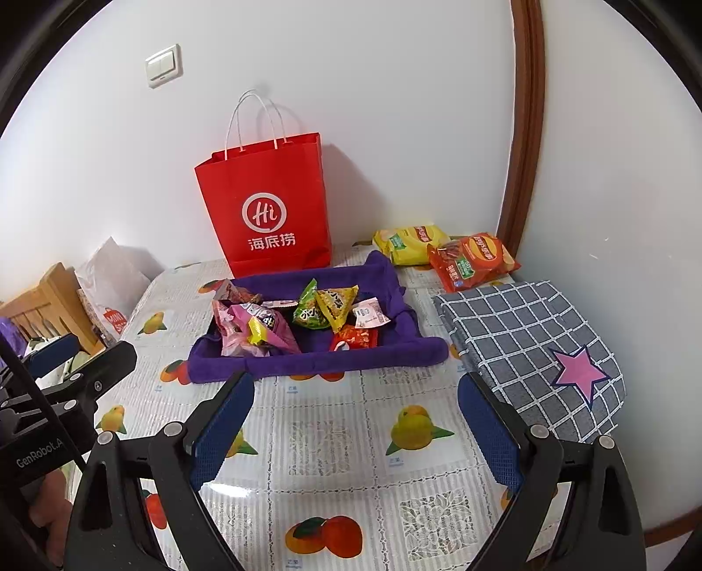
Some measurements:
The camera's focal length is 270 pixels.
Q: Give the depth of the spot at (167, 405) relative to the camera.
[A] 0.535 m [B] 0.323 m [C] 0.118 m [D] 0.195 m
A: B
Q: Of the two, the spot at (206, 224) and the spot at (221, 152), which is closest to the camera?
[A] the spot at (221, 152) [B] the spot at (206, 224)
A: A
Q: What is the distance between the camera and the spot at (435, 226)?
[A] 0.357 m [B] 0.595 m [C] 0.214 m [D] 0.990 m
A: B
